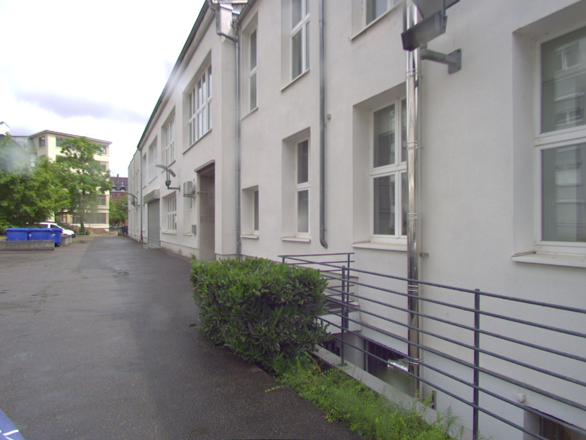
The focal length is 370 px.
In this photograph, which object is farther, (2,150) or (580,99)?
(2,150)

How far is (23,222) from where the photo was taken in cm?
2772

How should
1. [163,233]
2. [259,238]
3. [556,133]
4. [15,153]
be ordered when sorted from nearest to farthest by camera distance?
1. [556,133]
2. [259,238]
3. [163,233]
4. [15,153]

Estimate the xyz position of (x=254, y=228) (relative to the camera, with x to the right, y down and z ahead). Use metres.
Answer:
(-1.24, 0.28, 11.57)

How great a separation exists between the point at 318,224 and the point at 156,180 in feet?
63.2

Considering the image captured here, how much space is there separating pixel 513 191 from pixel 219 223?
8.87 metres

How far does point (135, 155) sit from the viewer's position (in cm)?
3659

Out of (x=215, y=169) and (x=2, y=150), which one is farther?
(x=2, y=150)

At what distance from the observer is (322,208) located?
7.20 metres

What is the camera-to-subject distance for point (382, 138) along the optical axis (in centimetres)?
729

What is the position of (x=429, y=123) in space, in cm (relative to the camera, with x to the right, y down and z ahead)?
(186, -129, 511)

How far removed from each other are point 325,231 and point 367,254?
1.23 meters

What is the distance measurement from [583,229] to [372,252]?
2.69m

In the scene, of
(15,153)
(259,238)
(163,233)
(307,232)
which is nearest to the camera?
(307,232)

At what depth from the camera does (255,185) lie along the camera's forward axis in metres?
11.3

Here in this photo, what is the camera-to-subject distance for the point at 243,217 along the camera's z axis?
11.4m

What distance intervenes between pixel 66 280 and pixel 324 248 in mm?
7163

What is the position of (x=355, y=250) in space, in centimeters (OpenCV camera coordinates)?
(109, 53, 651)

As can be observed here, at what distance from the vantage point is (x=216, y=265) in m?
11.9

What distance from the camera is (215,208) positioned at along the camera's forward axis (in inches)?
472

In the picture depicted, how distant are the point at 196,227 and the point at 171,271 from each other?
3.54 metres

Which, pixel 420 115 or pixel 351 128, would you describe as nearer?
pixel 420 115

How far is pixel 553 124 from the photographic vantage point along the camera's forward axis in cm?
418
